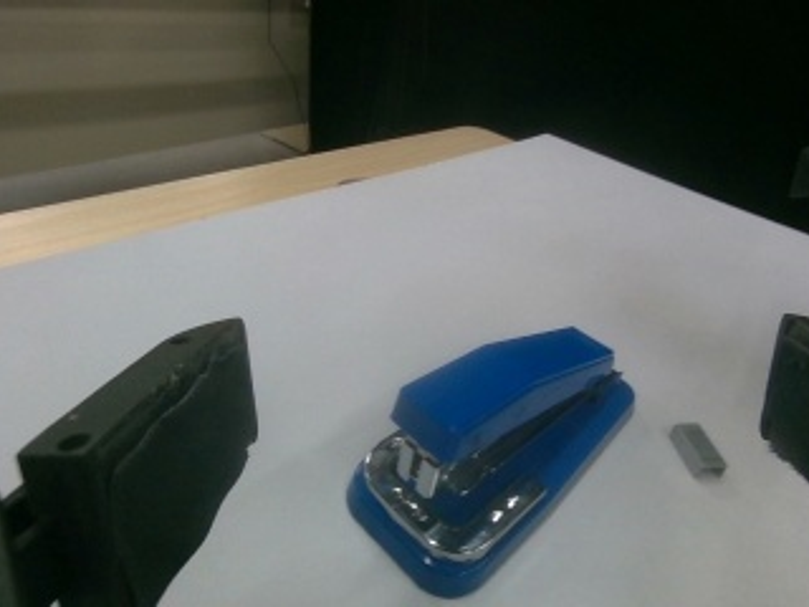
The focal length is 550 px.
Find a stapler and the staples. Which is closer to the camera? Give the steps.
Stapler: pixel (499, 428), depth ≈ 17.2 cm
Staples: pixel (696, 448), depth ≈ 23.5 cm
Compare the depths: 17.2 < 23.5
Answer: stapler
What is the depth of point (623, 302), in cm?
33.7
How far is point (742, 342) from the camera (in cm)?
32.1
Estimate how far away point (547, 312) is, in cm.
31.5
